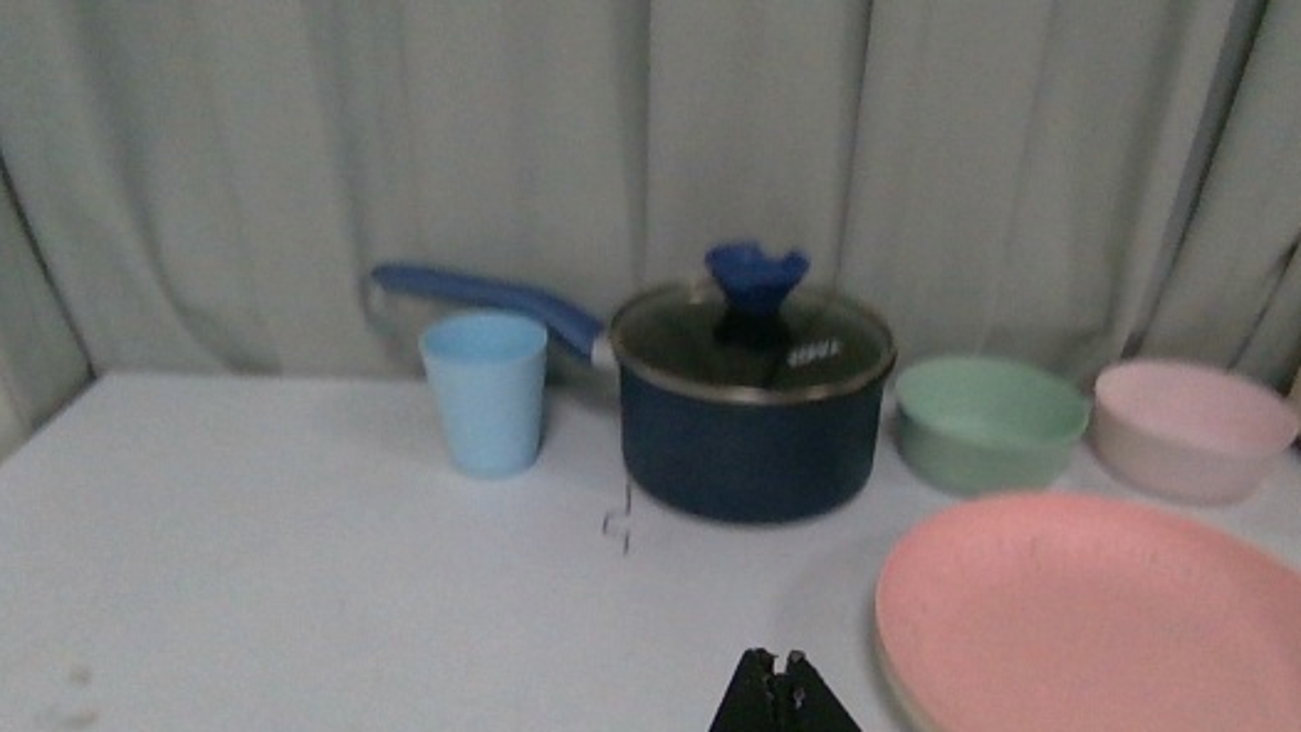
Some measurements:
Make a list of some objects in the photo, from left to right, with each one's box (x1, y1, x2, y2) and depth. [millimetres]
- light blue cup: [420, 312, 547, 477]; 569 mm
- green bowl: [895, 356, 1091, 497]; 674 mm
- pink bowl: [1091, 359, 1299, 504]; 666 mm

